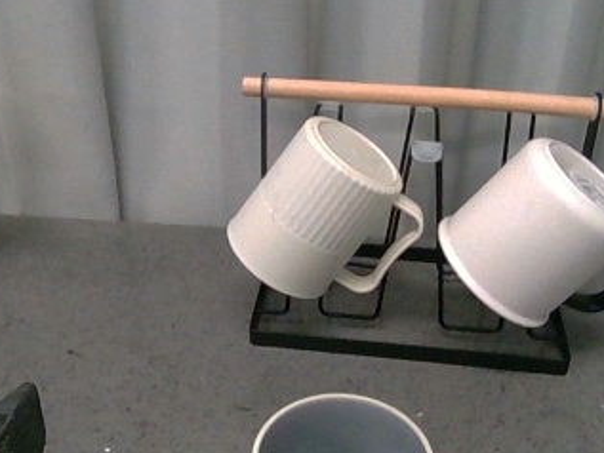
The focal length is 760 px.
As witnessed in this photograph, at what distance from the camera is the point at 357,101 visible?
51.2cm

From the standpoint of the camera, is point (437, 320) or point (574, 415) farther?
point (437, 320)

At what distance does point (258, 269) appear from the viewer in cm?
49.1

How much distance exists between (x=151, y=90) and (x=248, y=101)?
8.7 centimetres

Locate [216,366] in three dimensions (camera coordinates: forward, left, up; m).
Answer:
(0.524, 0.060, -0.097)

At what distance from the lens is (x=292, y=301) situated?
1.916ft

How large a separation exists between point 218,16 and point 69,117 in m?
0.157

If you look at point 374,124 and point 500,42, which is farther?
point 500,42

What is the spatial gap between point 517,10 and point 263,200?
0.275 metres

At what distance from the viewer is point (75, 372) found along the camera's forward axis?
1.689 feet

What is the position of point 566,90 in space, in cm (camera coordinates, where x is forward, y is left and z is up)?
(60.7, -20.9, 10.8)

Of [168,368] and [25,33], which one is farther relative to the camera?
[25,33]

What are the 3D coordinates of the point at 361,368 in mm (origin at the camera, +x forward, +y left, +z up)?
(526, -40, -98)

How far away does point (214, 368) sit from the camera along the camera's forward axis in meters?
0.522

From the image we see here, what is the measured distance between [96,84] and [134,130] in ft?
0.172

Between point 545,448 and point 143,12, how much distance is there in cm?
43.0

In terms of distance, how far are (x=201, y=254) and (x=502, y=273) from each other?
0.276m

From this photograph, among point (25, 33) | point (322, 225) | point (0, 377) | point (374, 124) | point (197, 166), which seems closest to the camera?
point (322, 225)

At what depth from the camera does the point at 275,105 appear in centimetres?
53.4

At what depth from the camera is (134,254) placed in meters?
0.643

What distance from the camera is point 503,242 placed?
1.505ft

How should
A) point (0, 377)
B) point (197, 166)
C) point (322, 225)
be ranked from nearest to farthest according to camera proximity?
point (322, 225) → point (0, 377) → point (197, 166)

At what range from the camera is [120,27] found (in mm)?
608
